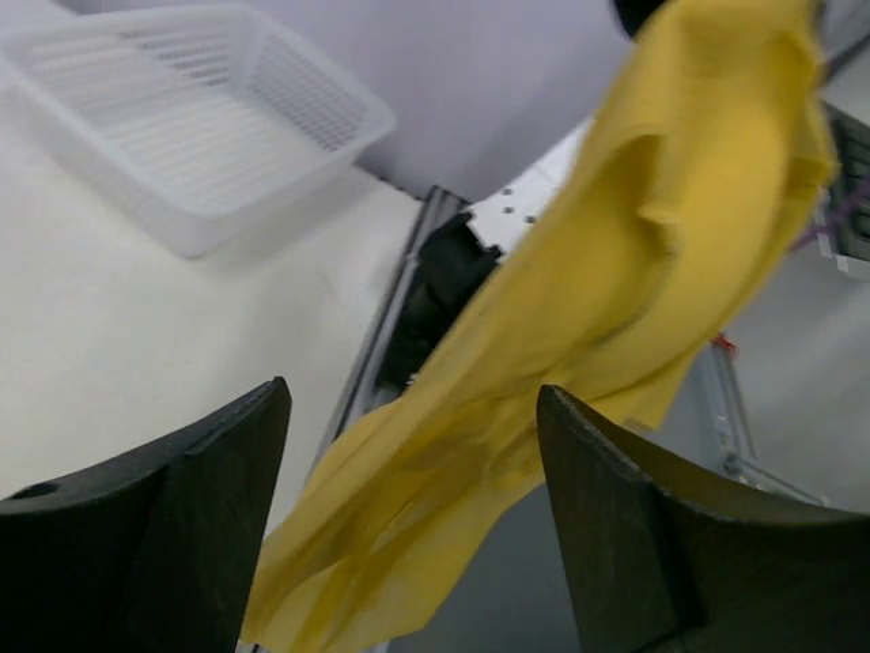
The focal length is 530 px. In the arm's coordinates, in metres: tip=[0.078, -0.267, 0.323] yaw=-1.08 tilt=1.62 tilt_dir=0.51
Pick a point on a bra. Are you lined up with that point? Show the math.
Bra: at (639, 272)
Spot straight below the gripper: (221, 634)
Offset right in the picture ≈ 0.039 m
Offset up in the picture ≈ 0.016 m
Picture right, in the arm's axes = (cos(yaw), sin(yaw)) = (cos(-1.08), sin(-1.08)) = (0.471, -0.882)
Picture up, in the arm's axes = (-sin(yaw), cos(yaw)) = (0.882, 0.471)
Move = offset right · picture right + offset up · picture up = 0.039 · (0.471, -0.882) + 0.016 · (0.882, 0.471) = (0.032, -0.027) m
New position = tip + move = (0.078, -0.267) + (0.032, -0.027) = (0.110, -0.294) m
Distance to move = √(0.032² + (-0.027)²) = 0.042 m
Lined up (within 0.02 m)? 0.042 ≥ 0.02, so no
